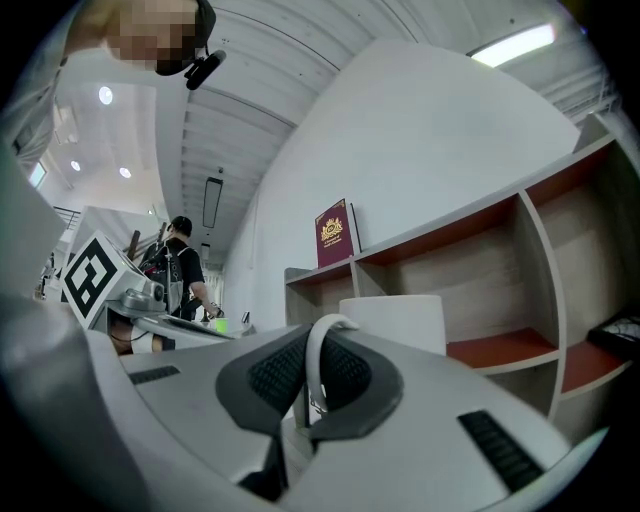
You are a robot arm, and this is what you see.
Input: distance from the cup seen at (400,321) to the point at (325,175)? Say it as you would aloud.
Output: twenty-eight inches
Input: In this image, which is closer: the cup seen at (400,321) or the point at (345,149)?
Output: the cup seen at (400,321)
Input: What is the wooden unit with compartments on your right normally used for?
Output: It is a shelf unit, normally used for storing or displaying things.
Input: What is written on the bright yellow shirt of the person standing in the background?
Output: The person in the background is wearing a black shirt, not a bright yellow one.
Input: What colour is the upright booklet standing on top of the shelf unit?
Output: Dark red with gold markings.
